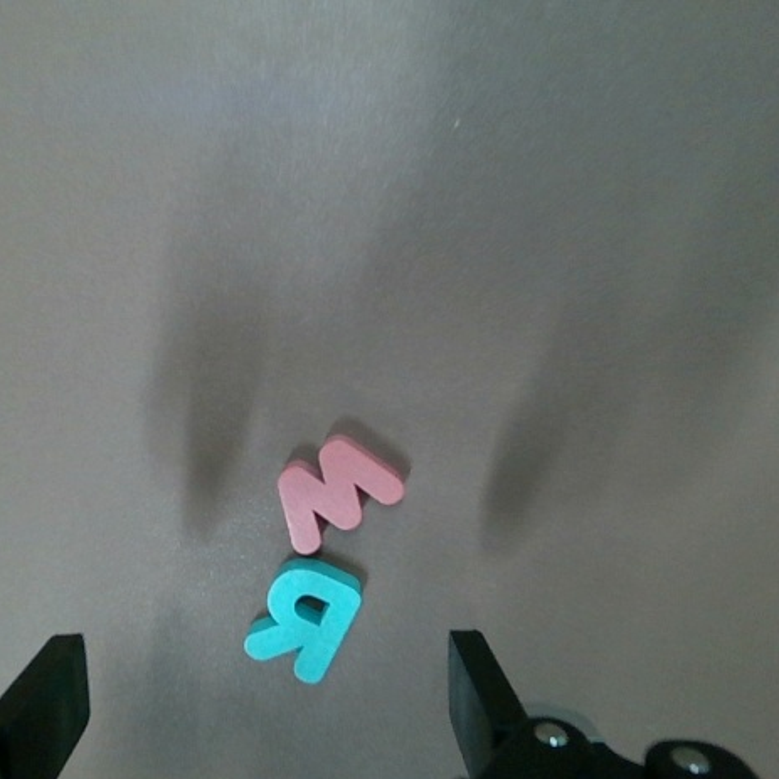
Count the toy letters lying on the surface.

There are two toy letters.

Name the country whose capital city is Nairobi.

Kenya

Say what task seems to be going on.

Picking up toy letters

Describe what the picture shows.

A pink letter and a teal letter lie close together on a plain grey surface, with parts of a black gripper at the bottom edge.

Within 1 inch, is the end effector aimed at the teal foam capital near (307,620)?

yes

